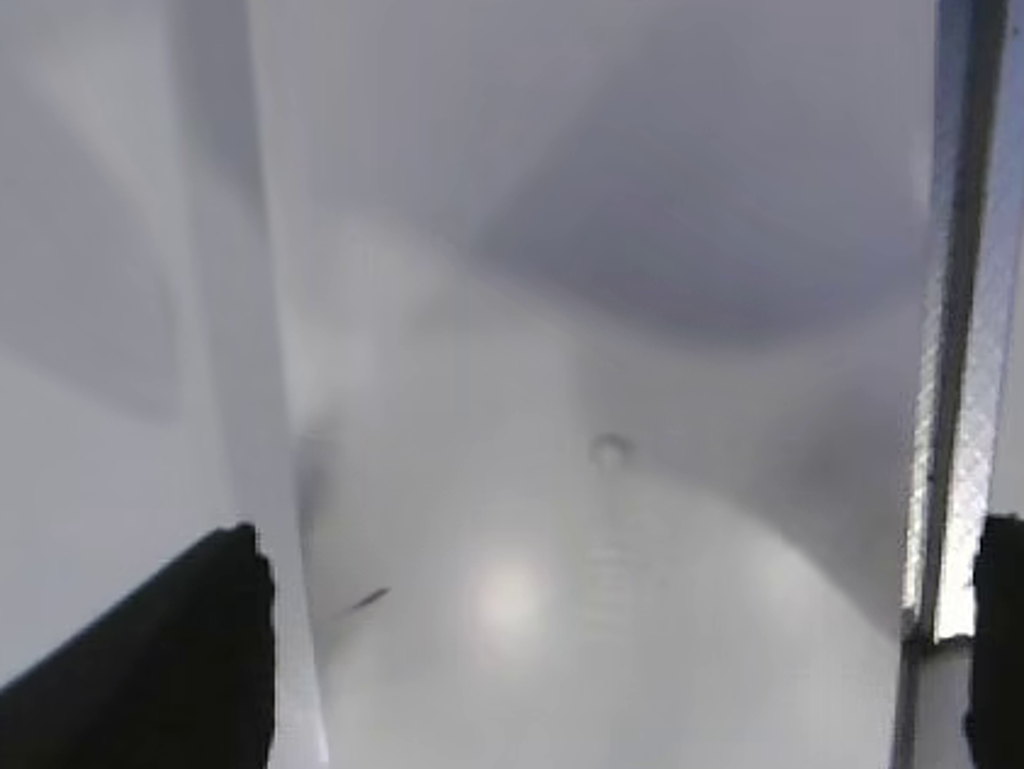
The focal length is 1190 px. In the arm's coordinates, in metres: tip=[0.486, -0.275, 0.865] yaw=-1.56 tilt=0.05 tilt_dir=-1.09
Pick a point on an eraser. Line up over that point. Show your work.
Eraser: pixel (592, 371)
Spot straight below the gripper: (616, 571)
Error right in the image ≈ -0.003 m
Error up in the image ≈ 0.022 m
Image right, in the arm's axes = (cos(yaw), sin(yaw)) = (cos(-1.56), sin(-1.56)) = (0.011, -1.000)
Image up, in the arm's axes = (-sin(yaw), cos(yaw)) = (1.000, 0.011)
Move = error right · image right + error up · image up = -0.003 · (0.011, -1.000) + 0.022 · (1.000, 0.011) = (0.022, 0.003) m
Goal = tip + move = (0.486, -0.275) + (0.022, 0.003) = (0.508, -0.272) m
Length of the move = √(0.022² + 0.003²) = 0.022 m
Lined up before the move (within 0.02 m)? 0.022 ≥ 0.02, so no
